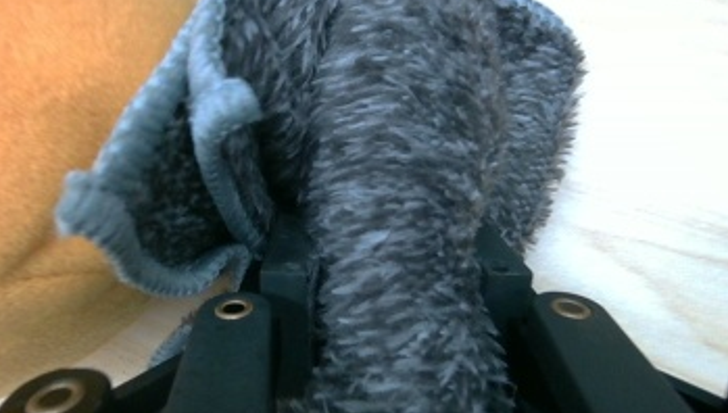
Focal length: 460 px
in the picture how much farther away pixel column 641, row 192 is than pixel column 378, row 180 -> About 1.8 in
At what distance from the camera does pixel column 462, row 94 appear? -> About 3.4 in
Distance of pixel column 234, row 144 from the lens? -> About 3.0 in
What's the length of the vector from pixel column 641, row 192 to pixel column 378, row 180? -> About 3.3 in
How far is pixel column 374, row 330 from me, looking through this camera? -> About 2.8 in
